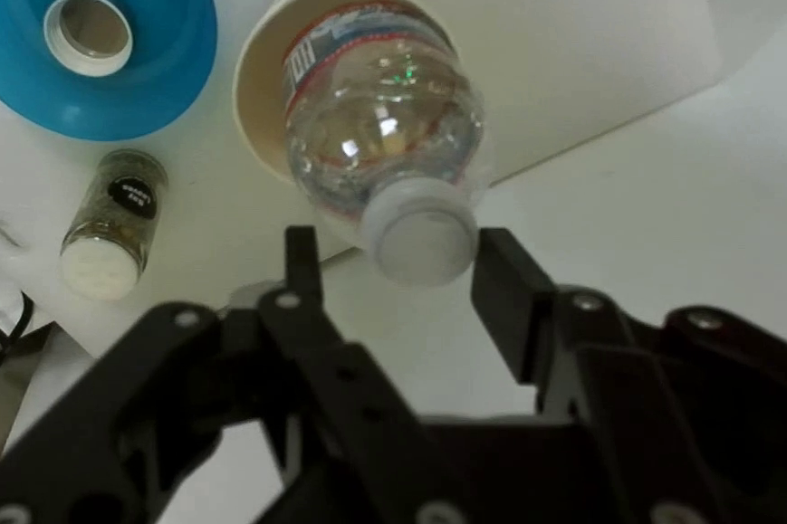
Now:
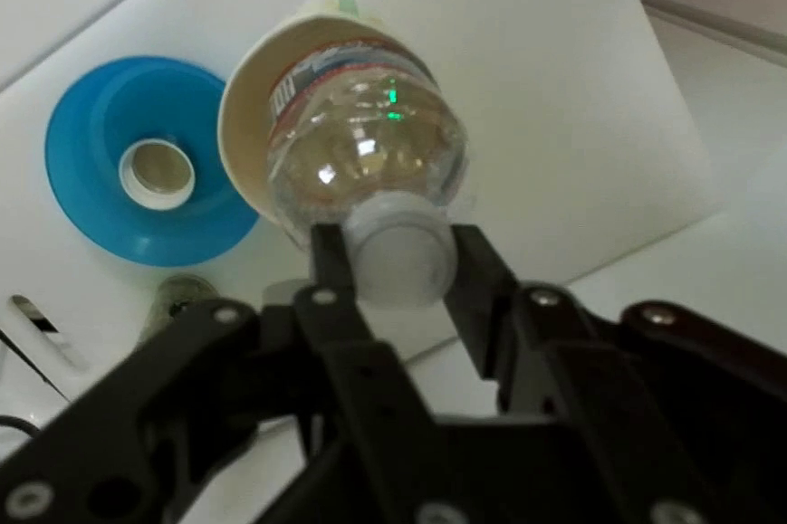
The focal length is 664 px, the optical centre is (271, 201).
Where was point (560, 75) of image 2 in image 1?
out of view
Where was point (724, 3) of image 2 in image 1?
out of view
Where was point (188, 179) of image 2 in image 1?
[125, 42]
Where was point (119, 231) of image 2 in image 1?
[46, 99]
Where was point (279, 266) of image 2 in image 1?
[231, 142]
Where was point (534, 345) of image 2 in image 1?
on the gripper
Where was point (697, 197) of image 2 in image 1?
[694, 74]
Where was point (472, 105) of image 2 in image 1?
out of view
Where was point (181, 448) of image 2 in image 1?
on the gripper
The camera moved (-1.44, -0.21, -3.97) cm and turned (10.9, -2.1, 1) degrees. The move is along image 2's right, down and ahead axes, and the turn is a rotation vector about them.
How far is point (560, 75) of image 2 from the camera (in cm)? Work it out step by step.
In image 1: out of view, so can't triangulate
Estimated depth ≈ 36.5 cm
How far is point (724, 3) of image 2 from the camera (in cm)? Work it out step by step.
In image 1: out of view, so can't triangulate
Estimated depth ≈ 56.7 cm
